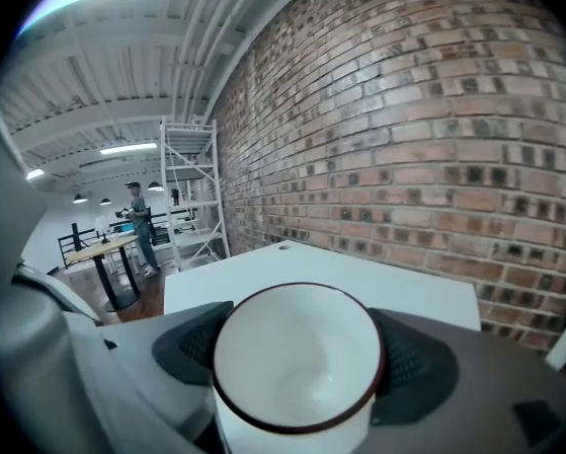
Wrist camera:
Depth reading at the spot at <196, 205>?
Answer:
1.59 meters
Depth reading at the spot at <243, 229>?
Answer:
1.38 meters
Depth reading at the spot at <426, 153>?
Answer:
0.28 meters
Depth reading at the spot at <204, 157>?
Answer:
2.28 meters
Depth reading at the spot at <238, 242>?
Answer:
1.57 meters
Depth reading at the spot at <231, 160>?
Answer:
1.36 meters
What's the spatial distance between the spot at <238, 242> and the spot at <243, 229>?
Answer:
0.26 meters
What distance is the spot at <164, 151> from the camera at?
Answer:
1.30 meters
